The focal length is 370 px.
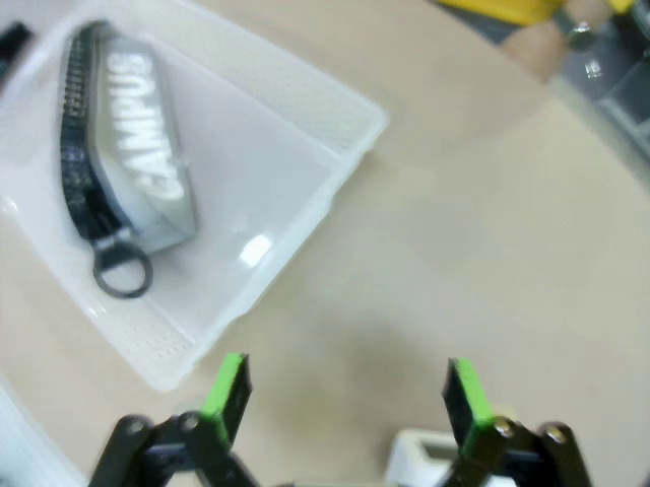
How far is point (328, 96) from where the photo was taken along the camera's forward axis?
0.741ft

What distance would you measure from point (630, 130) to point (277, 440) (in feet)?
5.83

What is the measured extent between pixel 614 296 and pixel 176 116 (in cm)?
43.1

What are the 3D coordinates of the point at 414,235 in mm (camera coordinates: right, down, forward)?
(68, -11, 274)

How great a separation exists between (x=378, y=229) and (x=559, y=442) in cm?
21.2

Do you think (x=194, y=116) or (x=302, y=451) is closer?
(x=302, y=451)

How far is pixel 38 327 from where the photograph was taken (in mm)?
266

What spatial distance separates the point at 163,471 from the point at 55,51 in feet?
1.51

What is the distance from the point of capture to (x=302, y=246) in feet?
0.90

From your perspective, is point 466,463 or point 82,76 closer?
point 466,463

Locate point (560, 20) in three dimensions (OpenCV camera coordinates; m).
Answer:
(0.278, -0.273, 0.310)

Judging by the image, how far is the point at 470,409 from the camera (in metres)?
0.10

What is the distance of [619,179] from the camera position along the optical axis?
0.933 feet

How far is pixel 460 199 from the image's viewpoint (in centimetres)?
27.9

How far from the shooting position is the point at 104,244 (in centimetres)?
19.5

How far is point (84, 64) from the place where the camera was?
0.672ft

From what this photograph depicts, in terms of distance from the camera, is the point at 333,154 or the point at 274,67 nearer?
the point at 274,67
